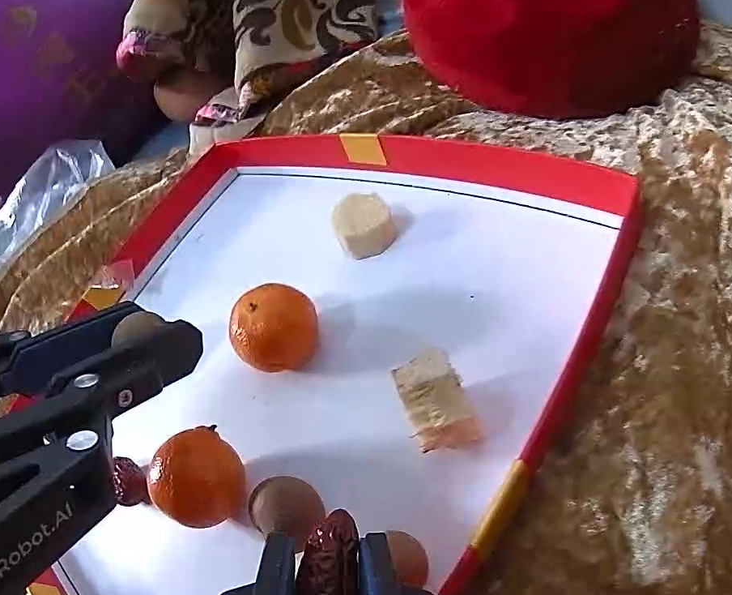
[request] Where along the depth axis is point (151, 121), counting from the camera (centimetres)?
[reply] About 47.7 centimetres
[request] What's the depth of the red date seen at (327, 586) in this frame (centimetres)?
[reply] About 9.8 centimetres
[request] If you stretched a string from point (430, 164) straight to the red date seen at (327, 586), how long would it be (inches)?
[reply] About 7.4 inches
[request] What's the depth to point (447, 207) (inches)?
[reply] About 8.8 inches
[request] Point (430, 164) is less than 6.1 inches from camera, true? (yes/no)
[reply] No
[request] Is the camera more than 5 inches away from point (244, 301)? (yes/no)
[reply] Yes
